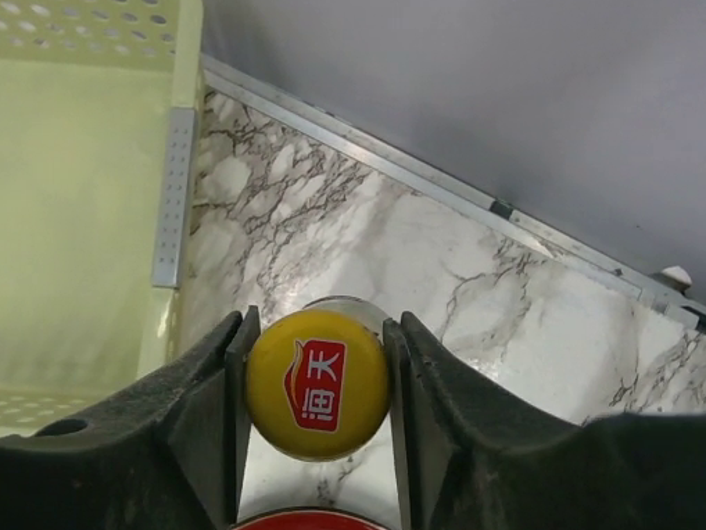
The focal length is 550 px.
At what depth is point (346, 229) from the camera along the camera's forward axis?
0.32 m

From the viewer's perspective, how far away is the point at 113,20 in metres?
0.27

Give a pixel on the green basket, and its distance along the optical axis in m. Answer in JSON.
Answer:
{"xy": [24, 196], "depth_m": 0.306}

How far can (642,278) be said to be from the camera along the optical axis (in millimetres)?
370

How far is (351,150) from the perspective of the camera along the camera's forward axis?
32.9cm

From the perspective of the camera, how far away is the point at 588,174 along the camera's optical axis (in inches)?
11.52

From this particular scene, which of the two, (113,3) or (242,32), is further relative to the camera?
(242,32)

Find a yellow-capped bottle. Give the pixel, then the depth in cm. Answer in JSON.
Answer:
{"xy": [316, 382], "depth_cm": 10.2}

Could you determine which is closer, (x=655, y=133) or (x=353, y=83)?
(x=655, y=133)

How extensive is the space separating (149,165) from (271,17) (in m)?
0.11

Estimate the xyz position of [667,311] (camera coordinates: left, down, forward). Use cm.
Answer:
(-19.3, 2.8, 33.4)

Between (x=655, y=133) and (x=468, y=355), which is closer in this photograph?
(x=655, y=133)

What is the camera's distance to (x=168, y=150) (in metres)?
0.23

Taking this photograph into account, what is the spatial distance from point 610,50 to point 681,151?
6.8cm

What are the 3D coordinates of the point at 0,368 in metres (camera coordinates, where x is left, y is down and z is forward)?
(0.192, 0.056, 0.293)

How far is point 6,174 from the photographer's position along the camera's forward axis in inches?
12.08

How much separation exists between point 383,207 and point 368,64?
0.08 metres

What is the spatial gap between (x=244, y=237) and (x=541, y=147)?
0.563 ft

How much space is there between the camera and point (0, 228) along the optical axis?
0.30m
